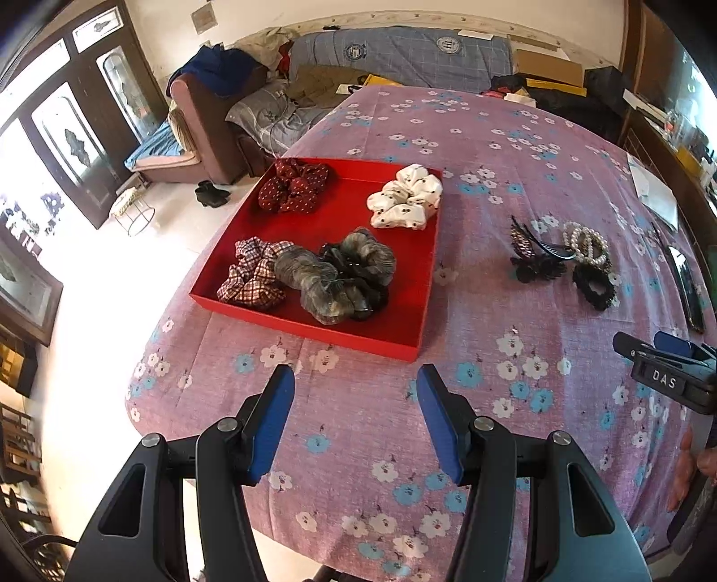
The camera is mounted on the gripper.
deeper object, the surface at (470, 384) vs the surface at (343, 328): The surface at (343, 328)
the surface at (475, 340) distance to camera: 23.4 cm
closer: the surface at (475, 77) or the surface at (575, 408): The surface at (575, 408)
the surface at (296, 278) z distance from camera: 21.9 cm
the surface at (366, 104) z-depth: 50.5 cm
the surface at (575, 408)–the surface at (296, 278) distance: 28.3 cm
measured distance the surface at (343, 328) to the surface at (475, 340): 12.1 cm
